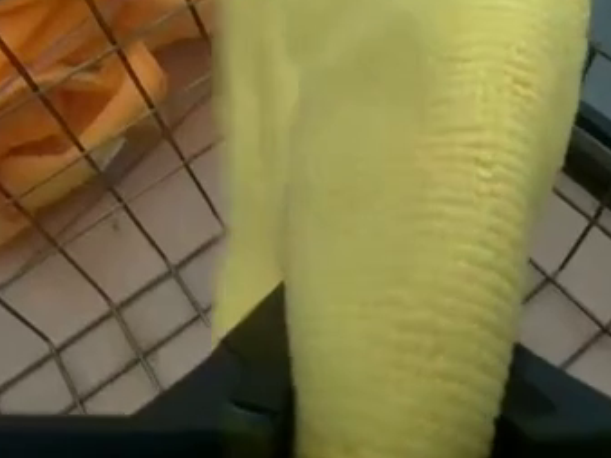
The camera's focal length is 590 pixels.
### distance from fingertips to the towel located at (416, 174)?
The towel located at (416, 174) is 4.5 cm away.

